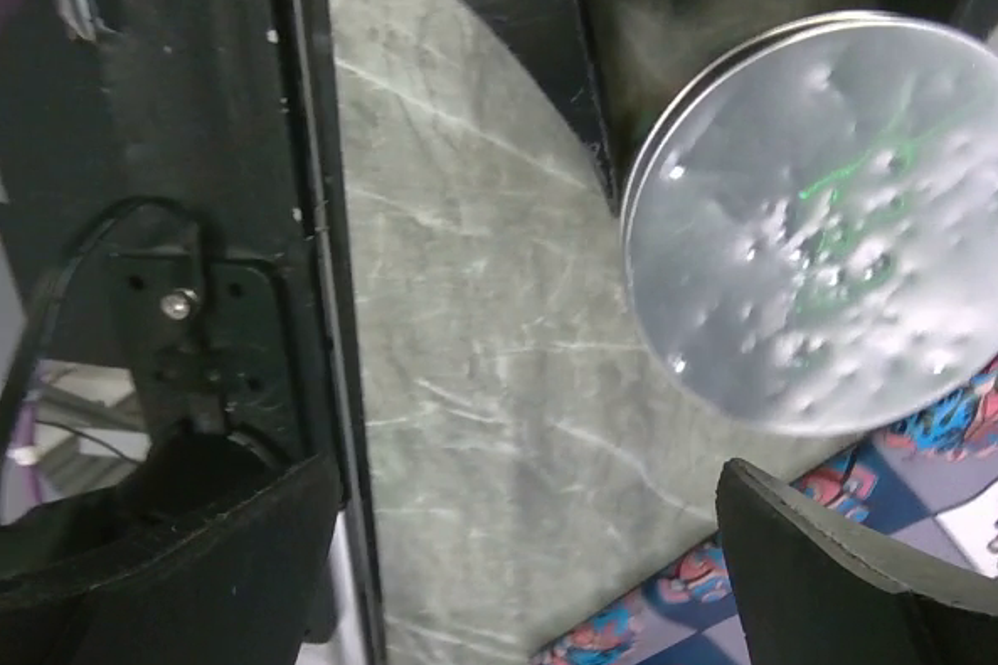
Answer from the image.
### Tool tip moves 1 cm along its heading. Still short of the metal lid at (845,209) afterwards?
yes

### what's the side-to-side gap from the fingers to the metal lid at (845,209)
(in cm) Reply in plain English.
For the fingers to line up with the metal lid at (845,209), the hand should shift 6.2 cm to the right.

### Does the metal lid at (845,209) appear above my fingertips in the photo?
Yes.

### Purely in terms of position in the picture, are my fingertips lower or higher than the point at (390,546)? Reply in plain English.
In the picture, the fingertips appear higher than the point at (390,546).

